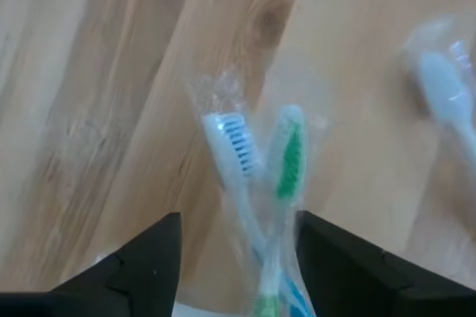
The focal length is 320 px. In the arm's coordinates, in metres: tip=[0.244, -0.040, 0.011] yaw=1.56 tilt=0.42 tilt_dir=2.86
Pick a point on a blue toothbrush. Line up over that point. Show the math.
Blue toothbrush: pixel (235, 175)
Going straight down, the gripper lands at: (228, 211)
Error right in the image ≈ 0.001 m
Error up in the image ≈ 0.016 m
Image right, in the arm's axes = (cos(yaw), sin(yaw)) = (cos(1.56), sin(1.56)) = (0.011, 1.000)
Image up, in the arm's axes = (-sin(yaw), cos(yaw)) = (-1.000, 0.011)
Move = error right × image right + error up × image up = 0.001 × (0.011, 1.000) + 0.016 × (-1.000, 0.011) = (-0.016, 0.001) m
Target = tip + move = (0.244, -0.040) + (-0.016, 0.001) = (0.228, -0.039) m
Length of the move = √((-0.016)² + 0.001²) = 0.016 m
Lined up before moving (within 0.02 m)? 0.016 < 0.02, so yes
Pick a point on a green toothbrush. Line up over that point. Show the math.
Green toothbrush: pixel (286, 181)
Going straight down, the gripper lands at: (228, 211)
Error right in the image ≈ 0.023 m
Error up in the image ≈ 0.013 m
Image right, in the arm's axes = (cos(yaw), sin(yaw)) = (cos(1.56), sin(1.56)) = (0.011, 1.000)
Image up, in the arm's axes = (-sin(yaw), cos(yaw)) = (-1.000, 0.011)
Move = error right × image right + error up × image up = 0.023 × (0.011, 1.000) + 0.013 × (-1.000, 0.011) = (-0.013, 0.023) m
Target = tip + move = (0.244, -0.040) + (-0.013, 0.023) = (0.231, -0.017) m
Length of the move = √((-0.013)² + 0.023²) = 0.026 m
Lined up before moving (within 0.02 m)? 0.026 ≥ 0.02, so no
